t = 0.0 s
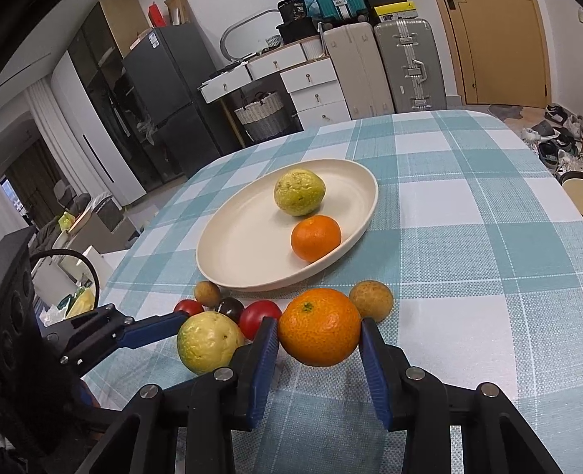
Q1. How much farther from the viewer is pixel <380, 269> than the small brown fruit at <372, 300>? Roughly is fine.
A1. 45 millimeters.

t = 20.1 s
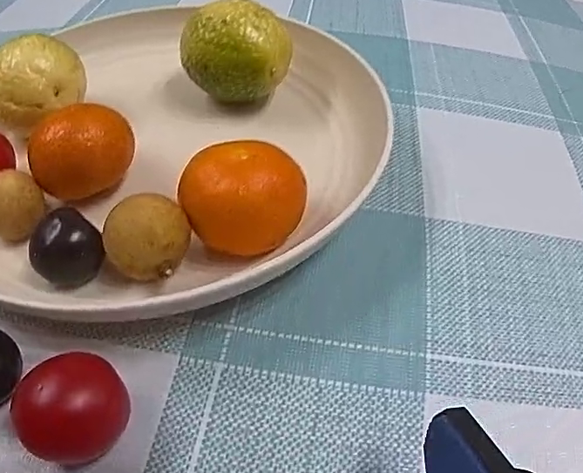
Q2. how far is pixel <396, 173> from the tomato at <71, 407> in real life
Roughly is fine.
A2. 155 millimeters.

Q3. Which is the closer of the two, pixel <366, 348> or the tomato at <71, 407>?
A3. The tomato at <71, 407>.

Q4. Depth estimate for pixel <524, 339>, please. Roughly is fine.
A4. 164 millimeters.

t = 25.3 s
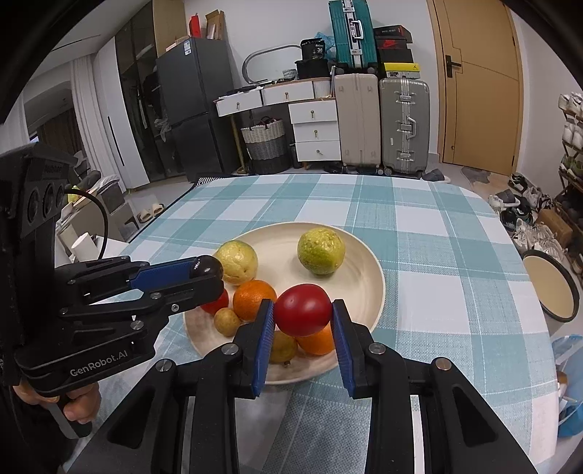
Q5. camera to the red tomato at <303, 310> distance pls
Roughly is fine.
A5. 109 millimeters.

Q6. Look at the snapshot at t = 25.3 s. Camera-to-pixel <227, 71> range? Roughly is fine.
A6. 1922 millimeters.

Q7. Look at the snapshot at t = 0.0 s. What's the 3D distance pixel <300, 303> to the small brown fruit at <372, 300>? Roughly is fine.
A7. 53 millimeters.

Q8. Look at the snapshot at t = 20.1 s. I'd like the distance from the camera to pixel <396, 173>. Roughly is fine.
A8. 218 millimeters.

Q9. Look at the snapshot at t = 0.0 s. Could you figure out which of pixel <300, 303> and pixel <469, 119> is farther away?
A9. Pixel <469, 119>.

